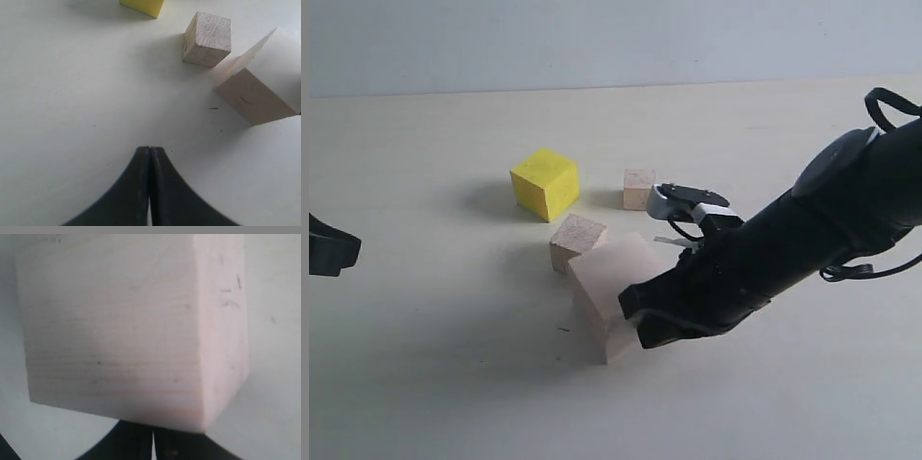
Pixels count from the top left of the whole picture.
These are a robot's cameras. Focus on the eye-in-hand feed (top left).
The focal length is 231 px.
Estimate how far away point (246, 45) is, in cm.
36.7
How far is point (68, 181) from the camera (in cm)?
26.9
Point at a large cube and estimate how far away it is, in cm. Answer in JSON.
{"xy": [264, 84], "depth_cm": 25.6}
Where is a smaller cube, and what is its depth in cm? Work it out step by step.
Location: (208, 37)
Endpoints: (202, 65), (213, 14)
Span in pixels = √((213 - 202)² + (65 - 14)²) = 52 px
True span ≈ 6.9 cm
Depth = focal length · true span / span in pixels = 231 · 6.9 / 52 = 30.7 cm
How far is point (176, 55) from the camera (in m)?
0.339
